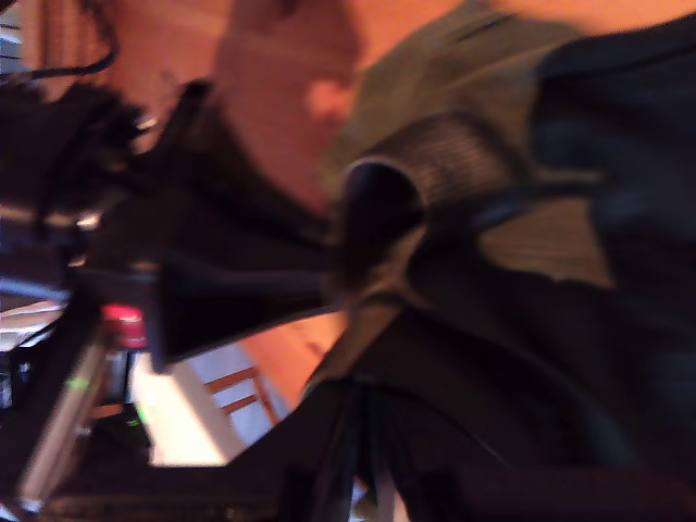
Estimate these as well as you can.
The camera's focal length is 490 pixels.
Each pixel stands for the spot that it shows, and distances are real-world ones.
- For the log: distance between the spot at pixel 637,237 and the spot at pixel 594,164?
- 2.0 cm
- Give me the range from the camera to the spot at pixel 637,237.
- 11.9 cm
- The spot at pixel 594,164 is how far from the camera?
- 12.2 cm
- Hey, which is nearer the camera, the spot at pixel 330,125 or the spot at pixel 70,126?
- the spot at pixel 70,126
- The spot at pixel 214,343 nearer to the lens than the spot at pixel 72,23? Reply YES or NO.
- YES
